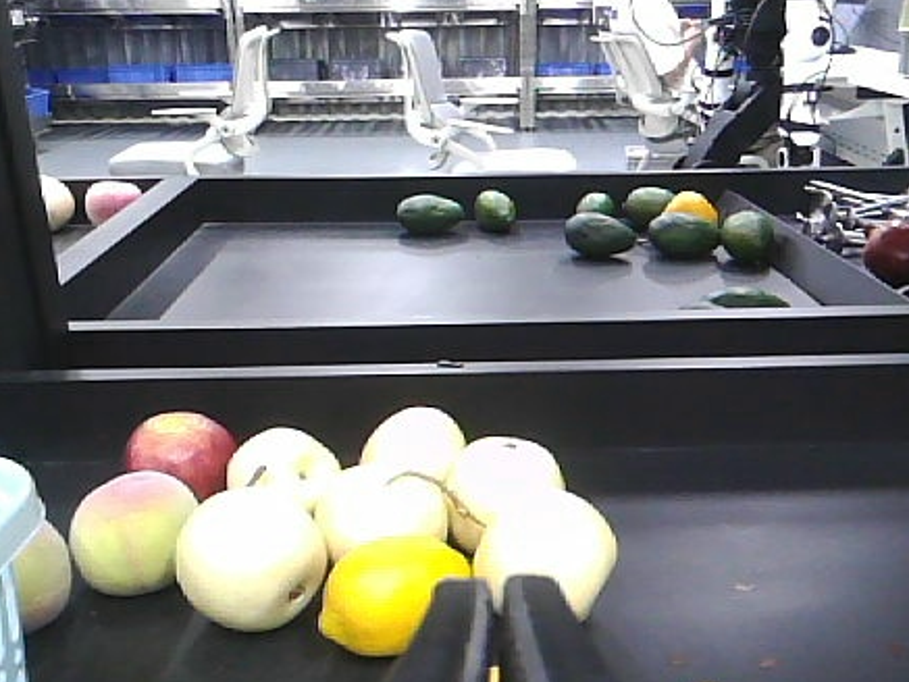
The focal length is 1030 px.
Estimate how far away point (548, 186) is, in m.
1.592
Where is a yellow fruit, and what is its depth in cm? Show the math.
Location: (379, 585)
Edge pixels: (338, 644), (430, 536)
Apparent span = sqrt((430 - 338)**2 + (644 - 536)**2) = 142 px
Actual span ~ 7.9 cm
Distance = focal length * actual span / apparent span = 1030 * 7.9 / 142 = 57.3 cm
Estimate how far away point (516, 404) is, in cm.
82.9
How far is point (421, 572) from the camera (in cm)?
57.5
